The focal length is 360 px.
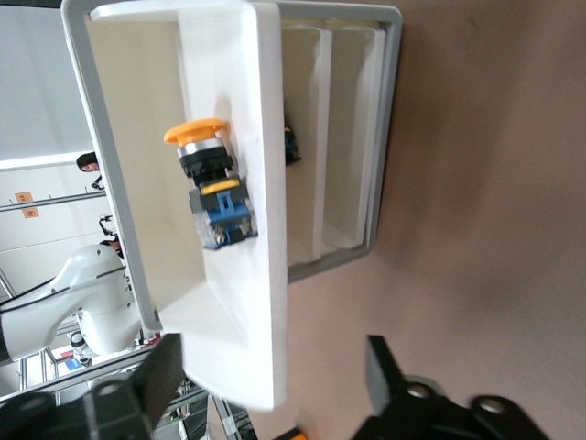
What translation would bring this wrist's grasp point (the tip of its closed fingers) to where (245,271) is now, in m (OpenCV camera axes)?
(-0.028, -0.026, 0.107)

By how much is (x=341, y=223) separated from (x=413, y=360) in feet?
0.65

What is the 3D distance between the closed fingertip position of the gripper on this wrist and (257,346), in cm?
12.6

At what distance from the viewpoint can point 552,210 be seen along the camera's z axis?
0.27m

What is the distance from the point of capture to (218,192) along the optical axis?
0.23m

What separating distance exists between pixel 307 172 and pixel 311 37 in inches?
5.36

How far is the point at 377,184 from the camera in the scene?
0.42 meters

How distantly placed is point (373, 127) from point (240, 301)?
0.23 m

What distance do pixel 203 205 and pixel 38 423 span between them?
151 mm

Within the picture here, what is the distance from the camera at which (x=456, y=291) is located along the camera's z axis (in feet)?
1.20

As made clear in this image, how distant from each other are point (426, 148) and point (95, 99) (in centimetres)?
29.6

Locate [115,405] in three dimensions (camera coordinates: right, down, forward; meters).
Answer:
(-0.051, 0.051, 0.099)

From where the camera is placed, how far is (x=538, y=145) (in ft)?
0.88

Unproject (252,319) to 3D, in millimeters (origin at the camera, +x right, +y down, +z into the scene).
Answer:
(-35, 76, 283)

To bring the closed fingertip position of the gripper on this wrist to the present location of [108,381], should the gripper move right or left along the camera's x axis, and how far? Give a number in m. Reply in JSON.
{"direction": "left", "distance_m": 0.049}

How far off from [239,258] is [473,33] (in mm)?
269

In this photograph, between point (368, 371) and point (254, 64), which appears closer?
point (368, 371)

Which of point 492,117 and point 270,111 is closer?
point 270,111

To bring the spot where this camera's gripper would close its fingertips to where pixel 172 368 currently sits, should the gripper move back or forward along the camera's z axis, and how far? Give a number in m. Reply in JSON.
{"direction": "back", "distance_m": 0.023}

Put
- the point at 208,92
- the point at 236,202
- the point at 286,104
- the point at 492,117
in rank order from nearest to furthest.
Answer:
1. the point at 236,202
2. the point at 208,92
3. the point at 492,117
4. the point at 286,104

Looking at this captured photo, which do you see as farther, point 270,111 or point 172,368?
point 270,111

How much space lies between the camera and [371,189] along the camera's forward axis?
0.43 m

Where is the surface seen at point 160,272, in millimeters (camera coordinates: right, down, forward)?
(-144, 52, 376)

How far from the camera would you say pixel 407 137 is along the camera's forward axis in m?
0.38

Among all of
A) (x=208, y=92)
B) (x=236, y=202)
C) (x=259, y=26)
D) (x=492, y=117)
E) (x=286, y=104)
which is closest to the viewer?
(x=259, y=26)

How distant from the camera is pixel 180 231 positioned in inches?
16.19

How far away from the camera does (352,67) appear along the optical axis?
0.38 m
